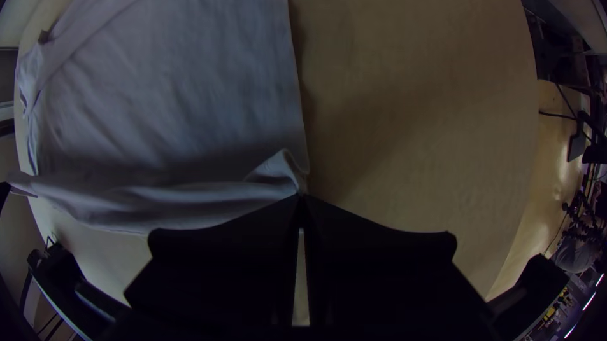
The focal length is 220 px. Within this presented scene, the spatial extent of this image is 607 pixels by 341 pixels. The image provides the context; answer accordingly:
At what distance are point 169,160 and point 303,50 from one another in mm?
150

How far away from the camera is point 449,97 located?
0.505 ft

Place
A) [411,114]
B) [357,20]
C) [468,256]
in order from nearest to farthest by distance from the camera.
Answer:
[357,20]
[411,114]
[468,256]

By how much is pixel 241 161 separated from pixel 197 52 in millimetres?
99

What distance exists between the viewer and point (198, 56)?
0.146 m

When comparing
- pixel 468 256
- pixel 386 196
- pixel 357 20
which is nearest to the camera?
pixel 357 20

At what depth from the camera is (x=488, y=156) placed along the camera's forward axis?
0.170 m

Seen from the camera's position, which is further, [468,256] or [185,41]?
[468,256]

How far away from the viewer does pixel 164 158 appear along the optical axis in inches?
6.77

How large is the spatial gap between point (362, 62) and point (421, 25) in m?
0.070

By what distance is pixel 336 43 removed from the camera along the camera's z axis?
5.67 inches

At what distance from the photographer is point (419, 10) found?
0.131 meters

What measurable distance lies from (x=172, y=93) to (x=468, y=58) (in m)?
0.272

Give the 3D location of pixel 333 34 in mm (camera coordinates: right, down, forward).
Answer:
(23, -103, 142)

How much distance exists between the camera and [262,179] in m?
0.159

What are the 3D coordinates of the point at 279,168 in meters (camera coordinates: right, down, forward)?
(-0.017, -0.001, 0.154)

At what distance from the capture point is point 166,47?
142 millimetres

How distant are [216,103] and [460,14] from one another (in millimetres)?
242

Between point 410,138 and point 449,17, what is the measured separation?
0.415 feet

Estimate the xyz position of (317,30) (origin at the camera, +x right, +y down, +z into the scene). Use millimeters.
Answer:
(11, -105, 141)

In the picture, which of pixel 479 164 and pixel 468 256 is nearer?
pixel 479 164

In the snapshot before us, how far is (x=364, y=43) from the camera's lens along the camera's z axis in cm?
14.3

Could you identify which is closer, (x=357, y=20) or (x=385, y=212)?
(x=357, y=20)
